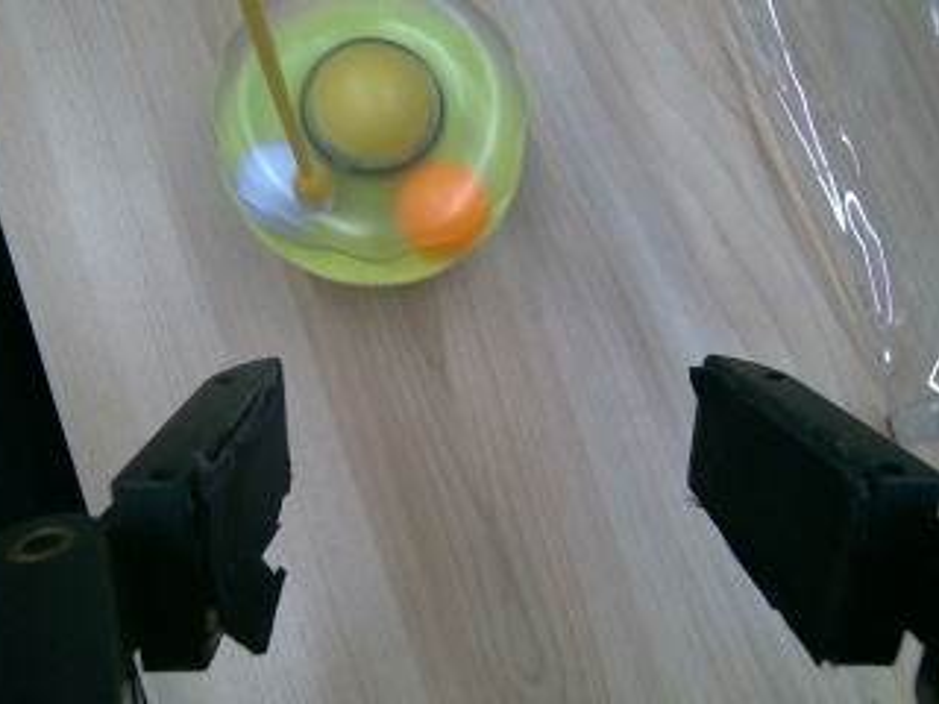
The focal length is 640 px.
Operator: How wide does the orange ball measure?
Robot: 2.4 cm
